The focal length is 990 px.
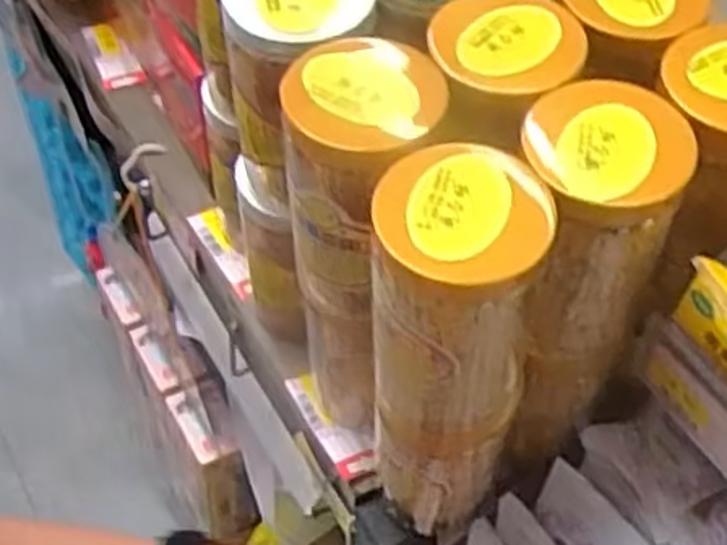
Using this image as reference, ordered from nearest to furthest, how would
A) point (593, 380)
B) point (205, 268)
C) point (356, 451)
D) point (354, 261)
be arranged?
point (354, 261) → point (593, 380) → point (356, 451) → point (205, 268)

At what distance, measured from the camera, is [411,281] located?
1.456ft

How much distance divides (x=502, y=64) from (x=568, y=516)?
29.3cm

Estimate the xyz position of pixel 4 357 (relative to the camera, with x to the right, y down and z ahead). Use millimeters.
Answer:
(-696, 165, 1937)

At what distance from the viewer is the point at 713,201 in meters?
0.508

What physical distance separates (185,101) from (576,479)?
488 mm

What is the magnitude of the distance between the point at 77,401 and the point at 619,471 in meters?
1.379

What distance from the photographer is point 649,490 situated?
0.610m

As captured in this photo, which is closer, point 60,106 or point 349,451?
point 349,451

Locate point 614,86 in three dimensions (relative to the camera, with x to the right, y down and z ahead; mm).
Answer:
(126, -93, 493)

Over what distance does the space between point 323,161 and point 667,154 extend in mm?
164

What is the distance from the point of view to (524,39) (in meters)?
0.517

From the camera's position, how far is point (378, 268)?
471 millimetres

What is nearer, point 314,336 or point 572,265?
point 572,265

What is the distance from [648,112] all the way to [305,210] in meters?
0.182

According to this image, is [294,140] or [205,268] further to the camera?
[205,268]

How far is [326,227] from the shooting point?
0.527 m

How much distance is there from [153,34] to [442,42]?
495 millimetres

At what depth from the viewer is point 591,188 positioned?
0.457m

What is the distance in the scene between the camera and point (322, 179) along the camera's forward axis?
50.2cm

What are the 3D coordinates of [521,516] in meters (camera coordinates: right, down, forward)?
(0.101, 0.156, 0.632)

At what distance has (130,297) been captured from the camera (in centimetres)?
116.3

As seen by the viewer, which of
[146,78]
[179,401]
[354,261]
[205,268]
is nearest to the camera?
[354,261]
